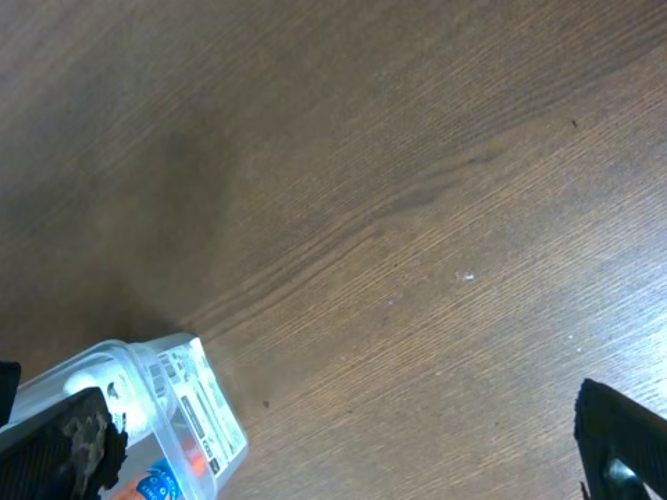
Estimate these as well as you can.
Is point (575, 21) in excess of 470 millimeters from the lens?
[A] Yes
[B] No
B
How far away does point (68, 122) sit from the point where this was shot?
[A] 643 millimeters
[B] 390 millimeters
B
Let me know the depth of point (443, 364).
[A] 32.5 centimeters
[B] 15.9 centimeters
A
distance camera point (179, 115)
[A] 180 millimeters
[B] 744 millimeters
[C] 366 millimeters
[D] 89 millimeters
C
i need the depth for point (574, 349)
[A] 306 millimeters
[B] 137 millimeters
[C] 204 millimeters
A
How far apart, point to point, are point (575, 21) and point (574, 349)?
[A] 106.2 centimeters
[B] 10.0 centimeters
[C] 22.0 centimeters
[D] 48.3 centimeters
C
